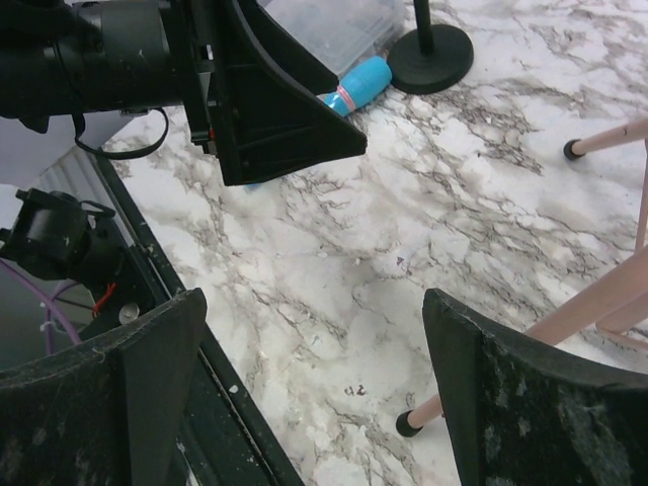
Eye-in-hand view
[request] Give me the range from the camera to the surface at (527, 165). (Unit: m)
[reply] I'd say 0.415m.
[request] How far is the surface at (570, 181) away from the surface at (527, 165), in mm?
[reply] ~45mm
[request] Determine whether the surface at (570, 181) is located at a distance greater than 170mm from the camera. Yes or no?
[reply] Yes
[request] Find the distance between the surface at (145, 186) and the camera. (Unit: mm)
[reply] It's roughly 591mm from the lens.
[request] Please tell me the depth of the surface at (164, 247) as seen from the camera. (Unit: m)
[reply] The depth is 0.528m.
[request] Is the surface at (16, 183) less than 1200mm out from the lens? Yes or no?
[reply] Yes
